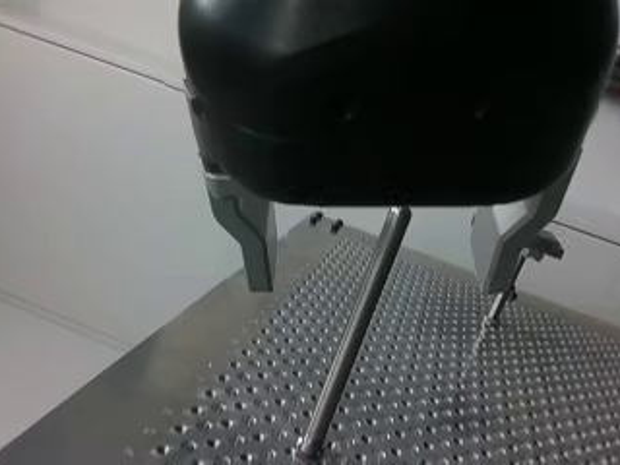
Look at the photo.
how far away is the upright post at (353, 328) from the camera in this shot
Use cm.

about 31.4 cm

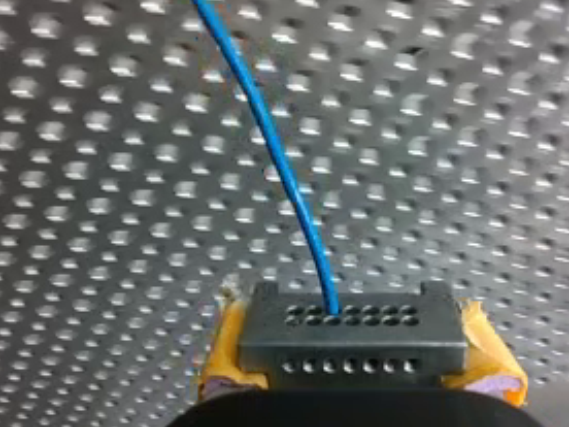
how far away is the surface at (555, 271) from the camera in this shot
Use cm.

about 29.4 cm

